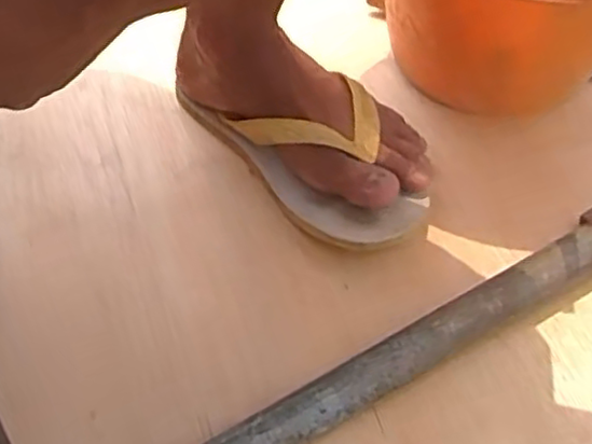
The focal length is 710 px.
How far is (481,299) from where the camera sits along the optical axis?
1.365ft

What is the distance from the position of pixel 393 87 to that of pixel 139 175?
0.215 m

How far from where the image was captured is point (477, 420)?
0.394 metres

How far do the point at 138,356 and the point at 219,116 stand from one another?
0.627ft

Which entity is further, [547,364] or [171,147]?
[171,147]

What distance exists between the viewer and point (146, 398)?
406 mm

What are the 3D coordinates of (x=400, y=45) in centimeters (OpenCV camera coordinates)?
(7.9, -13.5, 54.9)

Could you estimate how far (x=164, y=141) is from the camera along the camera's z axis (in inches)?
21.38

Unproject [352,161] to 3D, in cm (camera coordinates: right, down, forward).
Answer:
(3.5, -4.0, 46.4)

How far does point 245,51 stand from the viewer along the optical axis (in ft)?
1.534

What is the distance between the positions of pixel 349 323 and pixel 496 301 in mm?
84

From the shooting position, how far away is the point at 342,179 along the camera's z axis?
46.7cm

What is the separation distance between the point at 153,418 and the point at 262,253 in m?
0.132

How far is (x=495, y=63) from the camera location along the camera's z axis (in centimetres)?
48.3

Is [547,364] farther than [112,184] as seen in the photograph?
No

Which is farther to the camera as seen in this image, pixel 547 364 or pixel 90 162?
pixel 90 162

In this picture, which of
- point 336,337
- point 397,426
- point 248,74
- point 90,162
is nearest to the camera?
point 397,426

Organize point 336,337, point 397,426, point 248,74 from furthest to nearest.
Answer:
point 248,74
point 336,337
point 397,426

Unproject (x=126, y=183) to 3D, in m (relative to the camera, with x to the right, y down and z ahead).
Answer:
(-0.125, -0.028, 0.514)

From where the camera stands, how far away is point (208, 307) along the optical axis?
0.449 meters

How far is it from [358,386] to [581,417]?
0.119 metres

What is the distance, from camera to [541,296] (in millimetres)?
422

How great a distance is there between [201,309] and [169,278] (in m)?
0.032
